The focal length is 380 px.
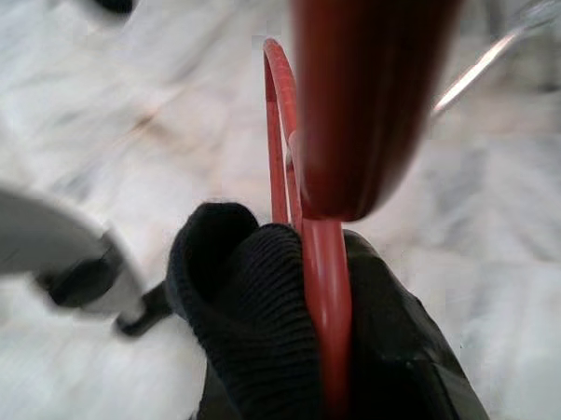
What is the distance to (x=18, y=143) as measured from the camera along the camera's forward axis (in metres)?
0.981

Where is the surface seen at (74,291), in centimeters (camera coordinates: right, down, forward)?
(-23.8, 9.4, 43.0)

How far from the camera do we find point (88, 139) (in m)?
0.970

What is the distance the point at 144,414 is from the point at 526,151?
0.995m

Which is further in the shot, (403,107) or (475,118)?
(475,118)

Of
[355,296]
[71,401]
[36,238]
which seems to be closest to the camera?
[355,296]

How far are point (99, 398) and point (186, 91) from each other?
748 millimetres

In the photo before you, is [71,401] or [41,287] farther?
[71,401]

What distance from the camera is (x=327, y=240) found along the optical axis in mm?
69

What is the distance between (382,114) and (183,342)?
765 mm

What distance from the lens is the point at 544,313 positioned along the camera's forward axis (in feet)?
2.500

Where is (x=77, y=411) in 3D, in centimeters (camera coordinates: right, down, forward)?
(-39.3, 39.0, 72.5)

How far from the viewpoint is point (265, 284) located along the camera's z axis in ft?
0.210

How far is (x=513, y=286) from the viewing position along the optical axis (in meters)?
0.782

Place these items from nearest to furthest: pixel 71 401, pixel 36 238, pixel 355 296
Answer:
1. pixel 355 296
2. pixel 36 238
3. pixel 71 401

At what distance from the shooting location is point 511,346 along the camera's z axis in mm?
735

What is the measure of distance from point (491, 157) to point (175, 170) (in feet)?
2.457

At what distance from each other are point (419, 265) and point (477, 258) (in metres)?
0.126

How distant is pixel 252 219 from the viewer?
3.26 inches

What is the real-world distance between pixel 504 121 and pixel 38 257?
0.979 m

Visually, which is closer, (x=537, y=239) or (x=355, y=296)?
(x=355, y=296)

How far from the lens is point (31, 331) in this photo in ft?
2.607

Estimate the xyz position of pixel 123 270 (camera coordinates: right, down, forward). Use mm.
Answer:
(-207, 80, 494)
